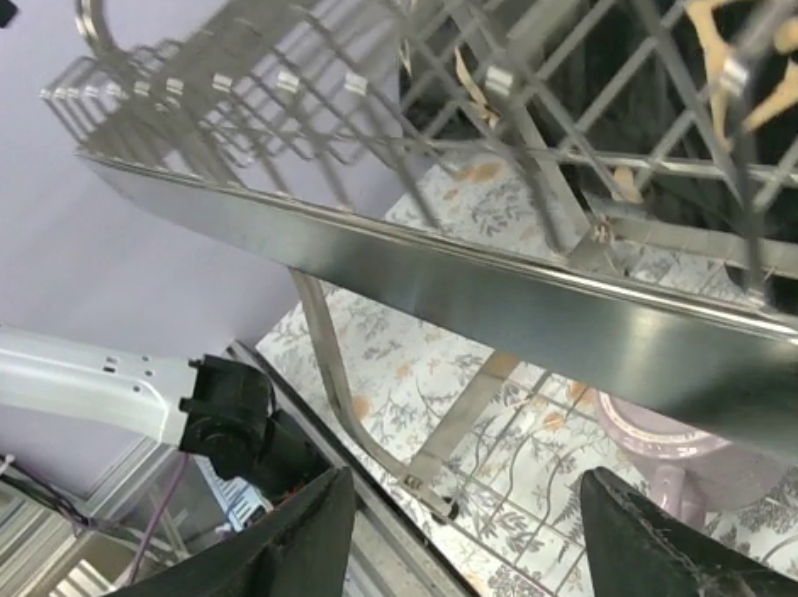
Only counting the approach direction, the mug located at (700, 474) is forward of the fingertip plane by 4.3 inches.
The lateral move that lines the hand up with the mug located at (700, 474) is 4.8 inches right.
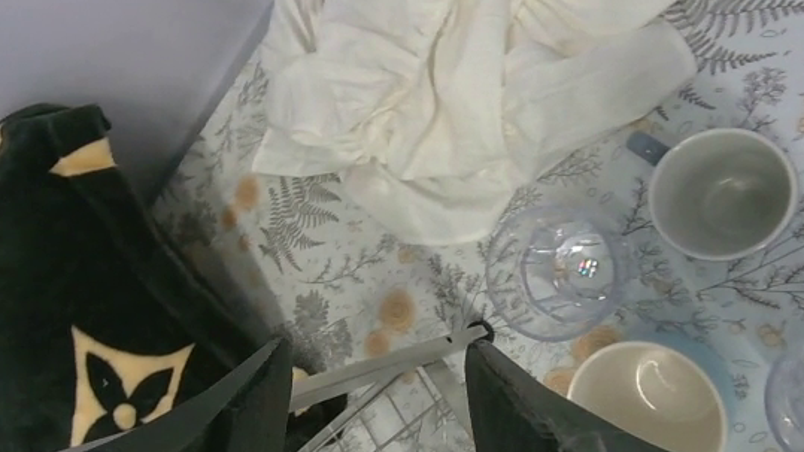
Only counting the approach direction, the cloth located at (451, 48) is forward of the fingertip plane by 12.0 inches.
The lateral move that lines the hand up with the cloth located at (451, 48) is 1.9 inches right.
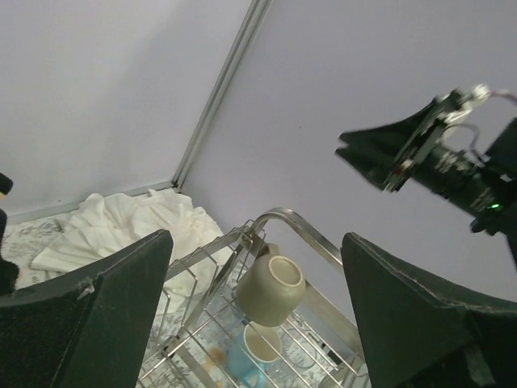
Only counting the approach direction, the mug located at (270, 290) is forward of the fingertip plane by 1.8 inches.
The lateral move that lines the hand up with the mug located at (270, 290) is 0.5 inches right.
